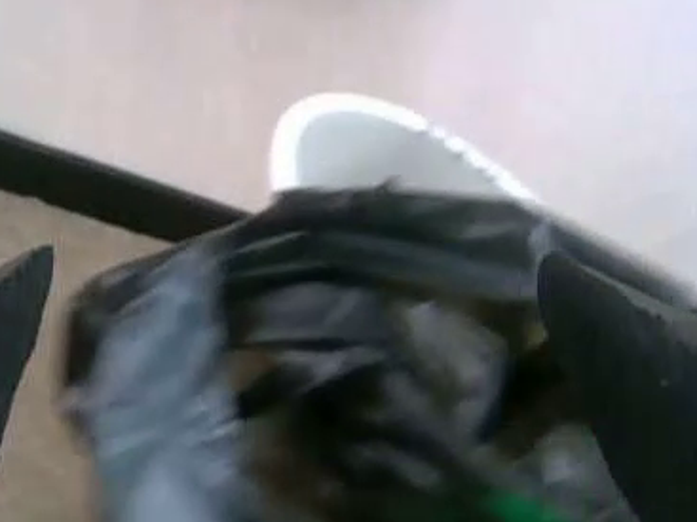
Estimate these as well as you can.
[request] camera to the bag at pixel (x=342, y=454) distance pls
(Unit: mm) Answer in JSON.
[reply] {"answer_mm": 252}
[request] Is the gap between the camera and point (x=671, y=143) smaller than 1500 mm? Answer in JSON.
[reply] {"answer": true}
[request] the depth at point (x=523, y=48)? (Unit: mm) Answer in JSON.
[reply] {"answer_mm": 701}
